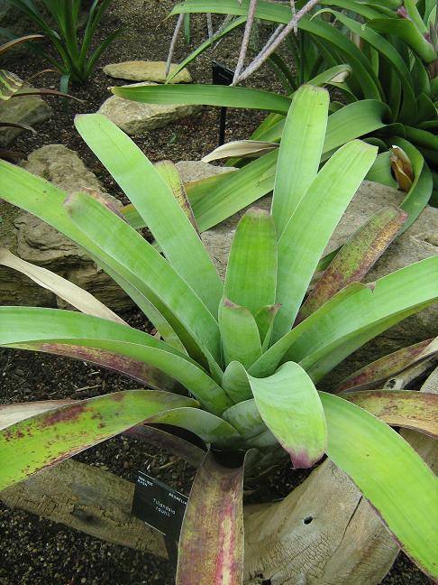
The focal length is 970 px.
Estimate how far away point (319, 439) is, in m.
1.115
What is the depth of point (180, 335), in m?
1.399
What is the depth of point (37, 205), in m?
1.421
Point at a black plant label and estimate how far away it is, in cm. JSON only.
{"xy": [159, 506], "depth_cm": 142.9}
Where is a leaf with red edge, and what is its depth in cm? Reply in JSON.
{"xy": [112, 364], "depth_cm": 137.3}
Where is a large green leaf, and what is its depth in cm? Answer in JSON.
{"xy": [264, 168], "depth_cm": 186.2}
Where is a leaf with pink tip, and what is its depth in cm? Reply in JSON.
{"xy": [355, 257], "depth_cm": 145.4}
